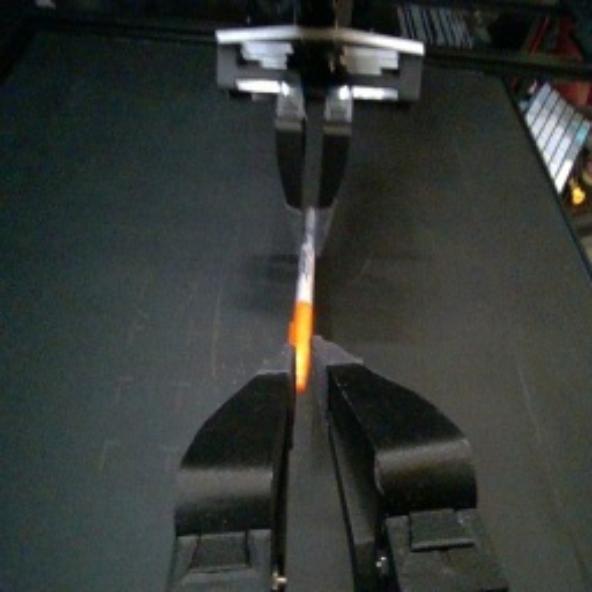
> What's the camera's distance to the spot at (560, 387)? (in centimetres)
Roughly 31.4 cm from the viewpoint.
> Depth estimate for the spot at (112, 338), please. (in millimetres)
303 mm, roughly.
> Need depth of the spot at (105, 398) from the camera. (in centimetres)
The camera is 28.3 cm from the spot at (105, 398).
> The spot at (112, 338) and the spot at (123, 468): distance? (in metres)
Around 0.083 m.
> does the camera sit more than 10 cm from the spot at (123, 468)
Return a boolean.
True
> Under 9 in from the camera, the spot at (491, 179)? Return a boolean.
False
